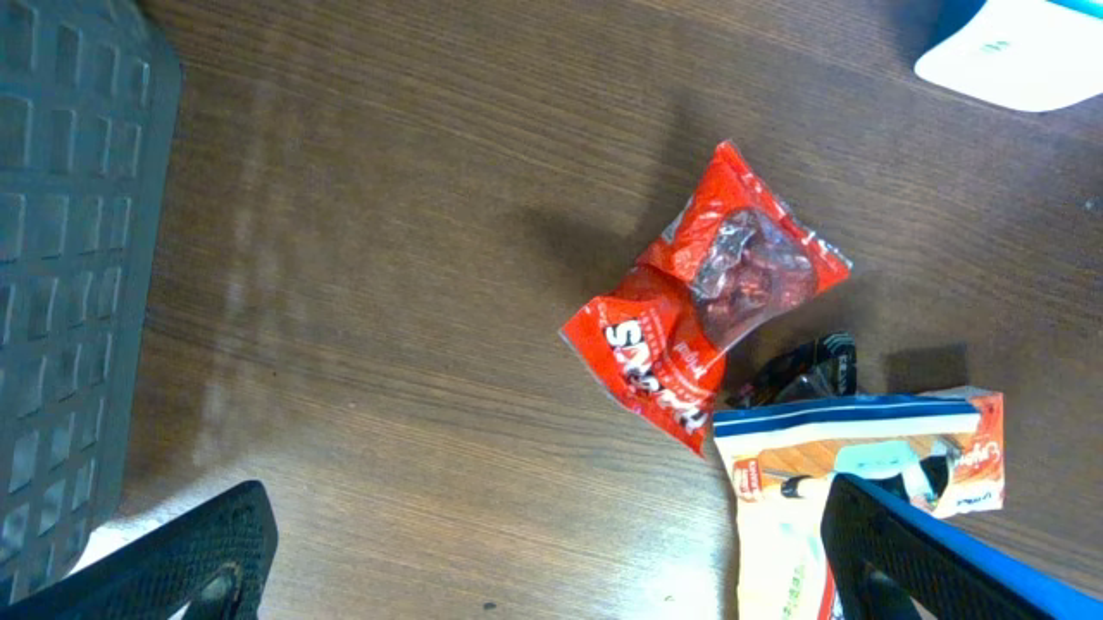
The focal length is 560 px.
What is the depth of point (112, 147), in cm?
27.1
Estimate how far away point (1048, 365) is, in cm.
35.5
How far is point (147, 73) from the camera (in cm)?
28.7
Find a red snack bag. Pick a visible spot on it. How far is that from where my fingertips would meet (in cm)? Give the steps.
Where the fingertips would meet: at (547, 509), depth: about 9.5 cm
Red snack bag: at (736, 264), depth: about 30.8 cm
Ahead = object depth - fingertip depth = 30.8 - 9.5 = 21.3 cm
Right of the fingertips: about 10.2 cm
Down from the fingertips: about -6.0 cm
Total distance = sqrt(ahead^2 + right^2 + down^2) = sqrt(21.3^2 + 10.2^2 + (-6.0)^2) = 24.4 cm
